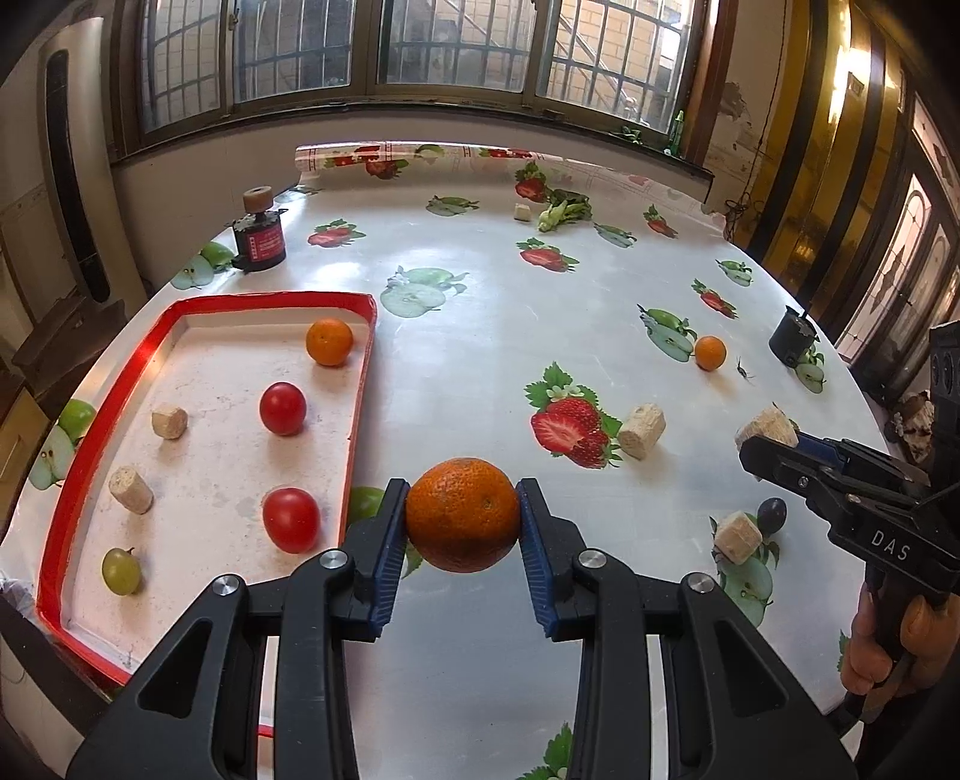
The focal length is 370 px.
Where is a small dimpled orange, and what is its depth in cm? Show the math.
Location: (329, 341)
Endpoints: (322, 366), (335, 318)
Apparent size = √((335 − 322)² + (366 − 318)²) = 50 px
True size ≈ 3.6 cm
Distance = focal length × true size / apparent size = 370 × 3.6 / 50 = 26.6 cm
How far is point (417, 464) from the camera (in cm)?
22.2
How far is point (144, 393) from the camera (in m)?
0.223
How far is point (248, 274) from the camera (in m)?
0.357
